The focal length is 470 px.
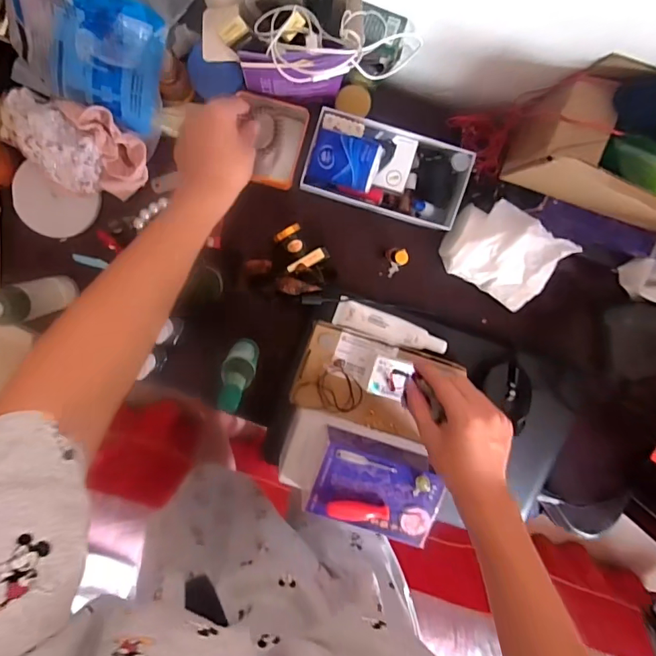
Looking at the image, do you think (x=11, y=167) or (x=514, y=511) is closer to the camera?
(x=514, y=511)

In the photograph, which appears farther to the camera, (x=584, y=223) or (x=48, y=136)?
(x=584, y=223)

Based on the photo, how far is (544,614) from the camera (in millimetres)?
409

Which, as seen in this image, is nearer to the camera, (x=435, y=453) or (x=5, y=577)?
(x=5, y=577)

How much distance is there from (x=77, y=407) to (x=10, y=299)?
263 millimetres

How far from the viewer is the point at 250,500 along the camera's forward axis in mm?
698

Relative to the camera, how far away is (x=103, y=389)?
0.31m

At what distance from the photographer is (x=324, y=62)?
406 millimetres

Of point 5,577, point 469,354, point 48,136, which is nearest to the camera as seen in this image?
point 5,577

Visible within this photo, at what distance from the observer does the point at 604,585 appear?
54.28 inches

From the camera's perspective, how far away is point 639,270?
59.4cm

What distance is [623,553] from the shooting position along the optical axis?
1.58 meters

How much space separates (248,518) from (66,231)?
45.8cm

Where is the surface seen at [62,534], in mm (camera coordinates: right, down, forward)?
(-131, 100, 226)

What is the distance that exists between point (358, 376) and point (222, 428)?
68.1 centimetres

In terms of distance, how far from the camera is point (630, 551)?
1.55 metres

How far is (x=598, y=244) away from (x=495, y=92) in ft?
0.74

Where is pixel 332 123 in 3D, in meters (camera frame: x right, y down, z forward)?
(0.004, -0.240, 0.528)

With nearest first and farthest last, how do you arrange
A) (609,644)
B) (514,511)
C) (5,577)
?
(5,577), (514,511), (609,644)

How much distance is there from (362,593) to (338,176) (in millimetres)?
447

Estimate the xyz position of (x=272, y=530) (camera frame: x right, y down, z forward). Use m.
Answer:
(-0.075, 0.256, 0.616)

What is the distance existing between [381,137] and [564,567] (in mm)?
1406

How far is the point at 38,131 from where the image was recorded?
1.592ft
